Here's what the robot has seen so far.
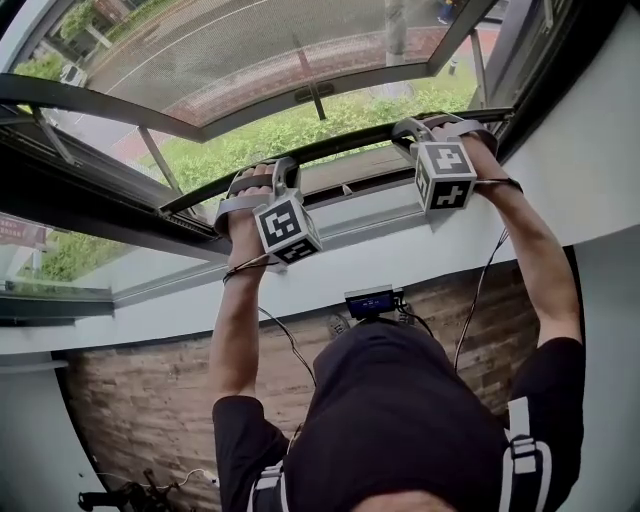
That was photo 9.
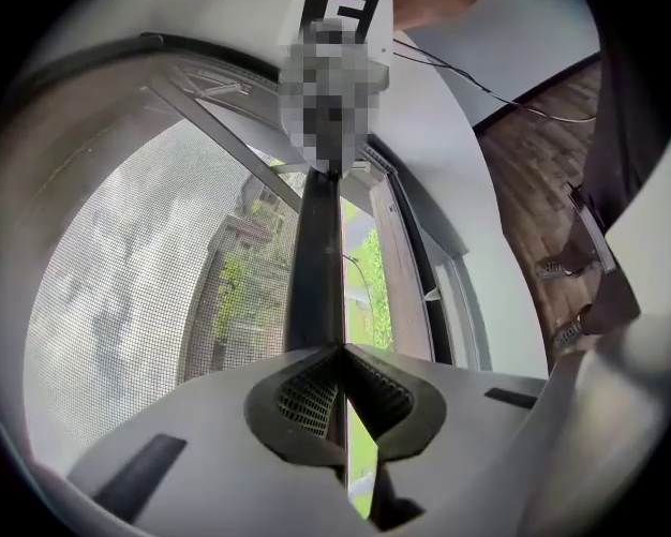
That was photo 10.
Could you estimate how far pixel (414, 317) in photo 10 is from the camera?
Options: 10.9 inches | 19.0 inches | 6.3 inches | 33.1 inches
10.9 inches
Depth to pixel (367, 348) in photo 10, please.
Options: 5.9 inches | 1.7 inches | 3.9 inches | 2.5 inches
3.9 inches
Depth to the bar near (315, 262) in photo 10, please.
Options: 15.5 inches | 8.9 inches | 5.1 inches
5.1 inches
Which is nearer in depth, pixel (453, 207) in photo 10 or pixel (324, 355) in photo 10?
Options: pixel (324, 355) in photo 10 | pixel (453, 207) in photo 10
pixel (324, 355) in photo 10
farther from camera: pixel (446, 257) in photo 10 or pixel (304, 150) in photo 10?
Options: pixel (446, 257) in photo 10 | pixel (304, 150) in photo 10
pixel (446, 257) in photo 10
